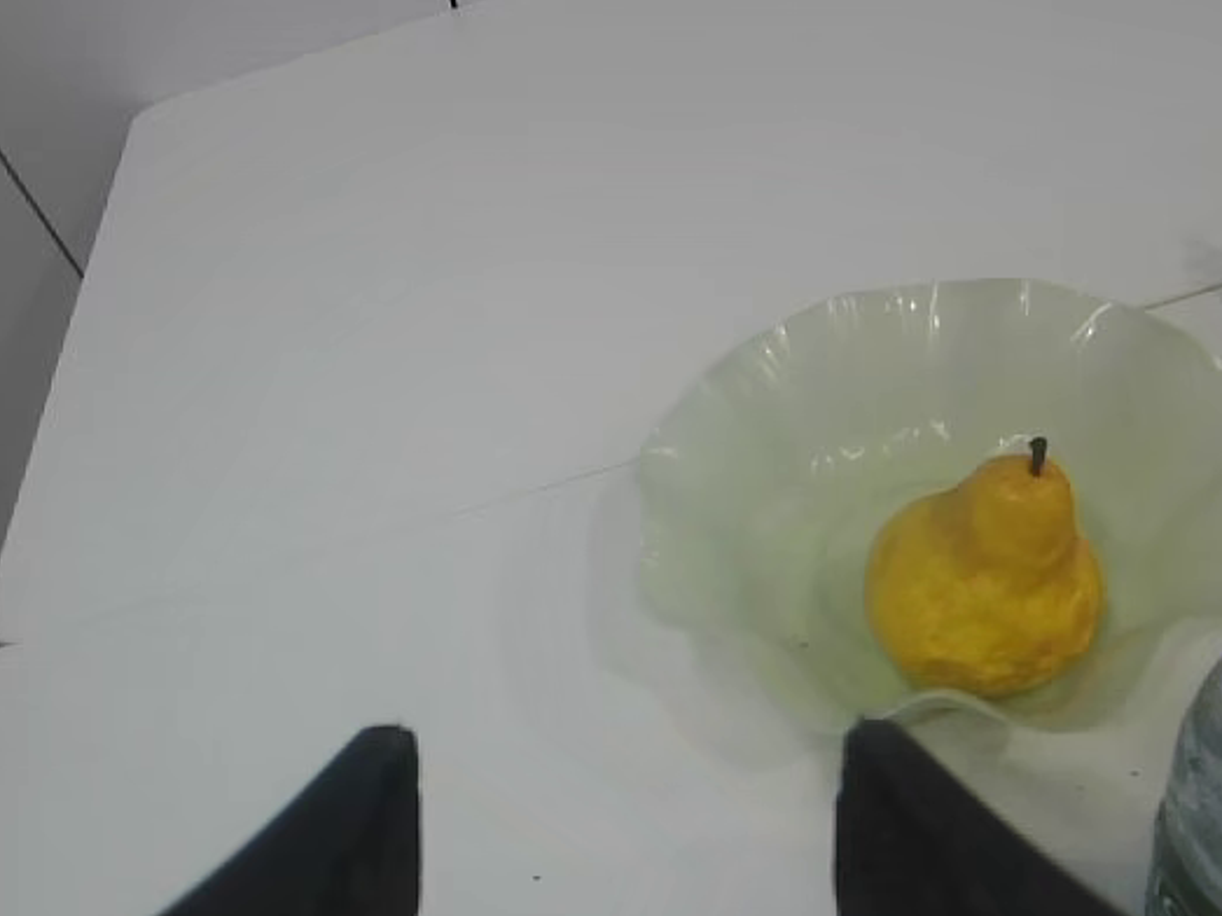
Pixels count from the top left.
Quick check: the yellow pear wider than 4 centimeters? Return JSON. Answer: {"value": true}
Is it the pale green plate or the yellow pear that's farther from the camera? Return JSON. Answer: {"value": "pale green plate"}
